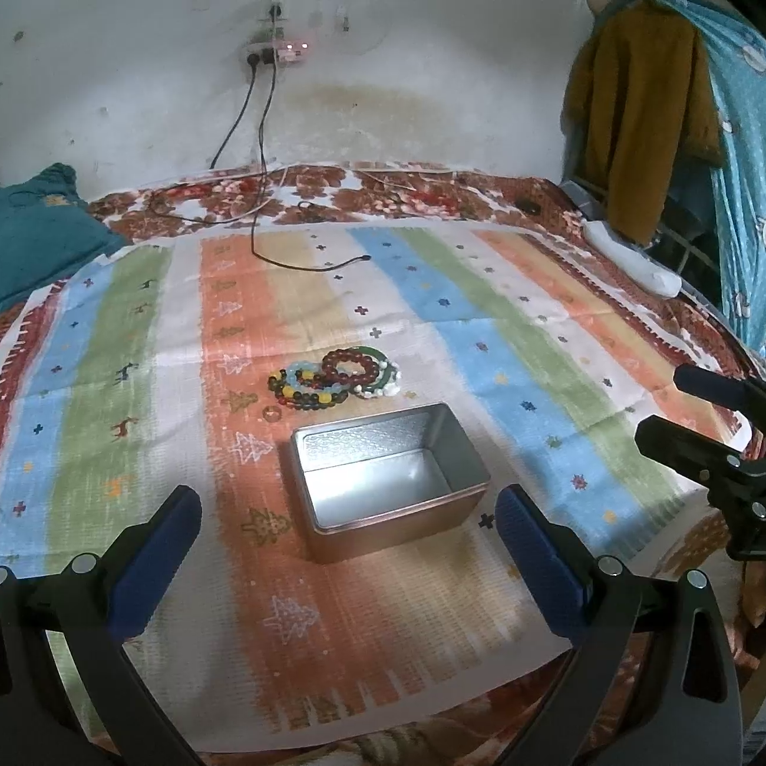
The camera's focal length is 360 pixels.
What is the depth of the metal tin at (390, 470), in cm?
29.9
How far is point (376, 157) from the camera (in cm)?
99.1
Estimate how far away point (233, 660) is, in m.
0.194
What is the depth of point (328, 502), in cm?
30.6
